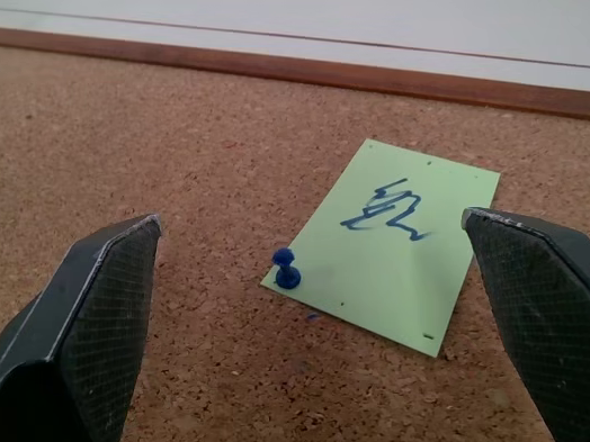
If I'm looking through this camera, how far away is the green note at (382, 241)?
The distance from the camera to the green note at (382, 241) is 14.2 cm.
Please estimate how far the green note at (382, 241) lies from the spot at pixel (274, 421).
The real-world distance between the green note at (382, 241) and the spot at pixel (274, 421) is approximately 6.4 cm.
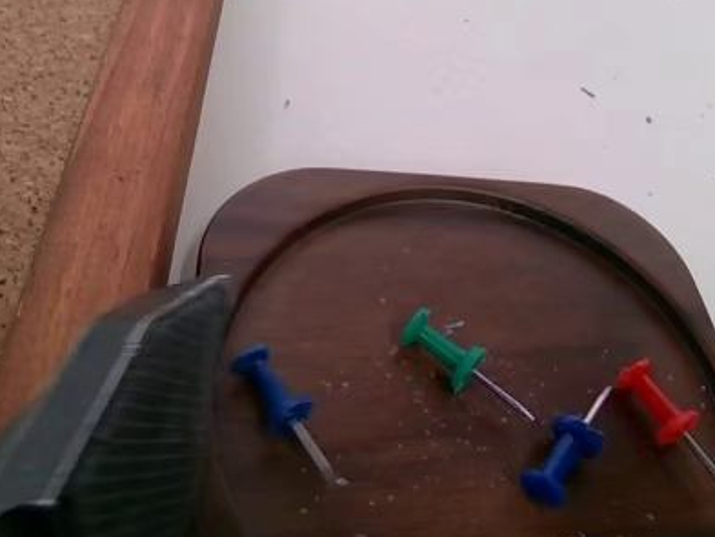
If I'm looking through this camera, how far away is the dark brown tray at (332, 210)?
The distance from the camera to the dark brown tray at (332, 210) is 13.0 cm.
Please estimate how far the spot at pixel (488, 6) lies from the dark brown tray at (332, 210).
The real-world distance between the spot at pixel (488, 6) and the dark brown tray at (332, 210) is approximately 10.9 cm.
